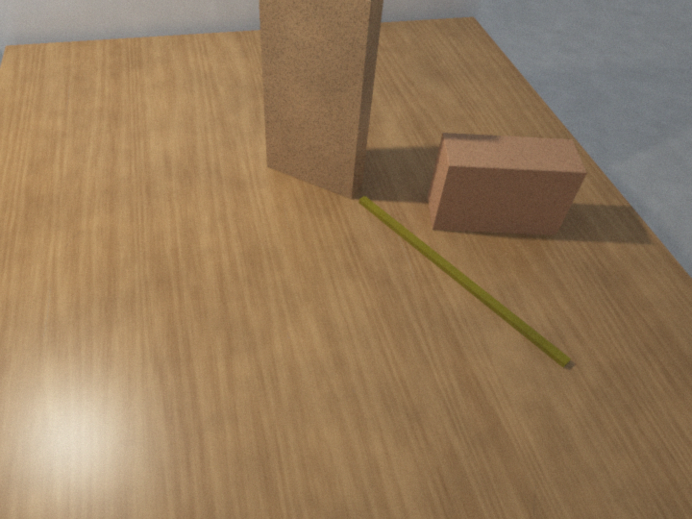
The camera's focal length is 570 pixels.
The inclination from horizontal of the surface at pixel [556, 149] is 0 deg.
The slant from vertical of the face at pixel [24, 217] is 90 deg.
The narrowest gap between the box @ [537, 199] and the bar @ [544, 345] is 0.9 inches.
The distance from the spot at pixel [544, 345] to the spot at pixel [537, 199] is 5.8 inches.
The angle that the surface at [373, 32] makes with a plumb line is 0 deg.
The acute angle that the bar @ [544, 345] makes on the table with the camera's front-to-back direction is 46 deg.
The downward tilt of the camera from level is 49 deg.
